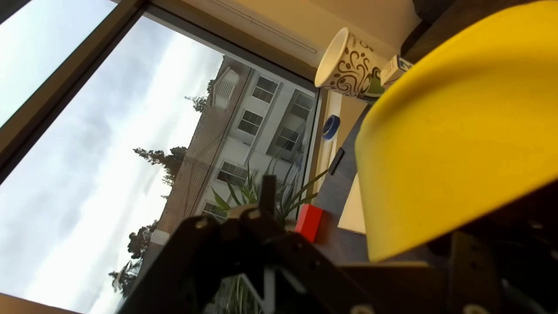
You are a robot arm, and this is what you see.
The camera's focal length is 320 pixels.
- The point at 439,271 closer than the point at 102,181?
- yes
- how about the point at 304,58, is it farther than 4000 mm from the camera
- no
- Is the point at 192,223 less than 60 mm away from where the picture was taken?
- no
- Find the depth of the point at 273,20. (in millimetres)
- 1349 mm
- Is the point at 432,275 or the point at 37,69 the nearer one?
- the point at 432,275
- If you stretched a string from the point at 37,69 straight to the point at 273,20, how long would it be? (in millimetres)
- 882 mm
